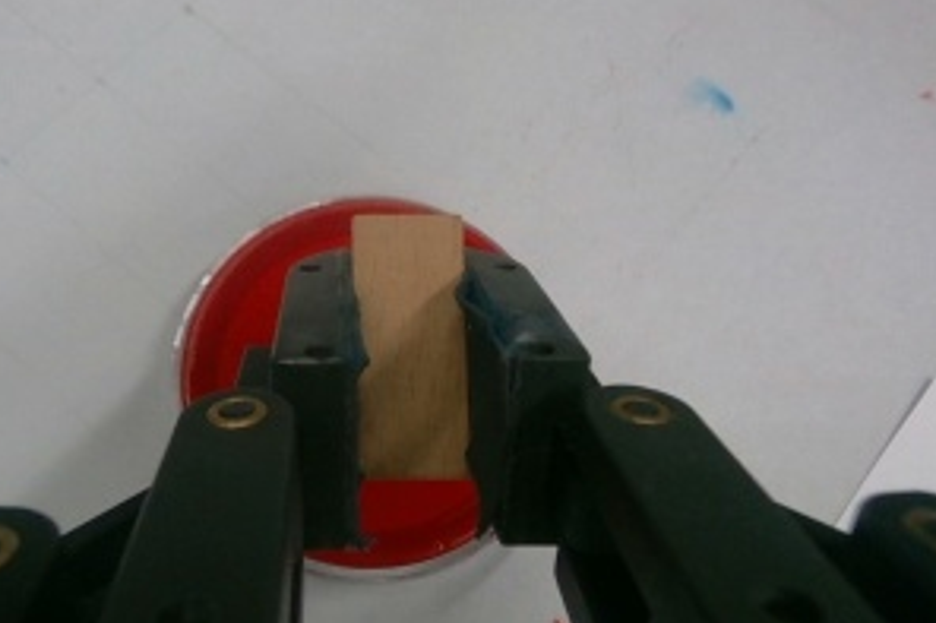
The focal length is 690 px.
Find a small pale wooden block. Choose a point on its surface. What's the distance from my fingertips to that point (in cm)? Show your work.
Where the fingertips would meet: at (397, 325), depth: about 10.8 cm
Small pale wooden block: at (406, 245), depth: about 10.1 cm
Forward = object depth - fingertip depth = 10.1 - 10.8 = -0.7 cm
Right of the fingertips: about 0.1 cm
Down from the fingertips: about -1.2 cm
Total distance = sqrt(forward^2 + right^2 + down^2) = sqrt((-0.7)^2 + 0.1^2 + (-1.2)^2) = 1.4 cm
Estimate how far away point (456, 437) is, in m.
0.101
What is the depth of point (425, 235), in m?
0.102
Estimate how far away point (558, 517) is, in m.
0.086
